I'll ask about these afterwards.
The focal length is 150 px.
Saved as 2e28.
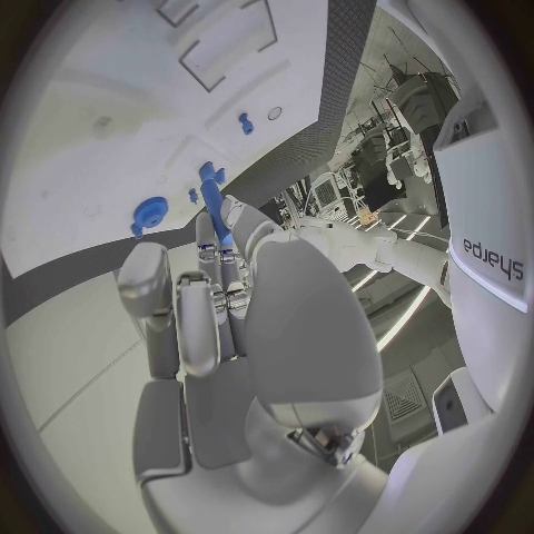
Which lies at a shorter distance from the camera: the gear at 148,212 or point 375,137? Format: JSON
{"result": "gear at 148,212"}
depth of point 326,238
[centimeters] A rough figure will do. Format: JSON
{"result_cm": 33}
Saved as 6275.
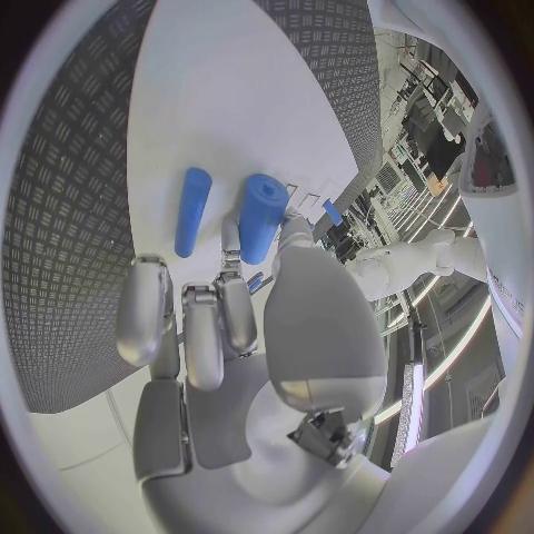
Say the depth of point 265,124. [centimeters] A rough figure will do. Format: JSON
{"result_cm": 8}
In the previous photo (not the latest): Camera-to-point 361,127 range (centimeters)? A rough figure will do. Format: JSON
{"result_cm": 143}
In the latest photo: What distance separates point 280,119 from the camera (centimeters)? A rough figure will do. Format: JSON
{"result_cm": 8}
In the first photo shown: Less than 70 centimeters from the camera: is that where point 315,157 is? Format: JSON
{"result": true}
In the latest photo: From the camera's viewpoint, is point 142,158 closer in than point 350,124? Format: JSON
{"result": true}
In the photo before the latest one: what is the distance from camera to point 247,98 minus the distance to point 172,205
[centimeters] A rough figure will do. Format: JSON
{"result_cm": -12}
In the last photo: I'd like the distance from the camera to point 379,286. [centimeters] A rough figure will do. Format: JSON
{"result_cm": 30}
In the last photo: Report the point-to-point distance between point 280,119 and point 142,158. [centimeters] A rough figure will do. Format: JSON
{"result_cm": 8}
